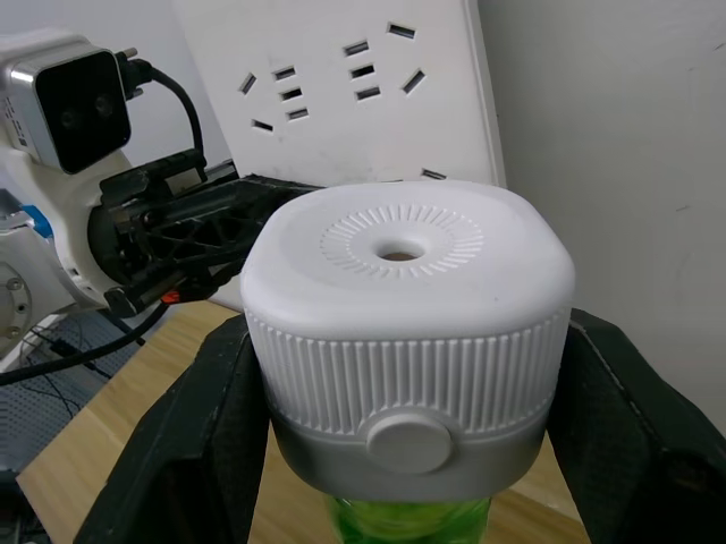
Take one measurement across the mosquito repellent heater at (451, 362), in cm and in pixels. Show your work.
Physical span ≈ 4.9 cm
Edge pixels: (259, 362), (560, 362)
Apparent span = 560 - 259 = 301 px
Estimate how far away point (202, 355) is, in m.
0.074
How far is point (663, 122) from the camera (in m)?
0.160
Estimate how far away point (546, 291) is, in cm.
6.4
